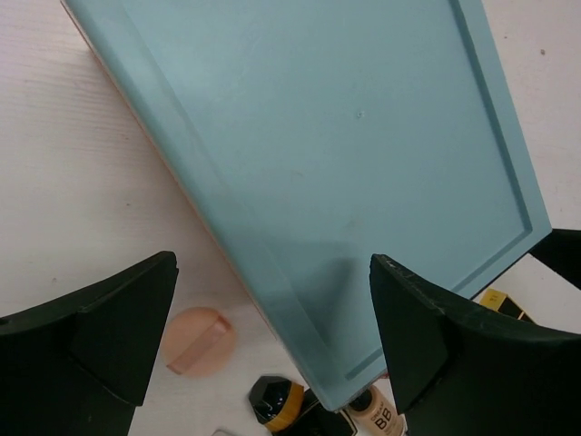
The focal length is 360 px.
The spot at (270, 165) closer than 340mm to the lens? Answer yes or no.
Yes.

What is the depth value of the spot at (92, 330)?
3.4in.

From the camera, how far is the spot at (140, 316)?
4.5in.

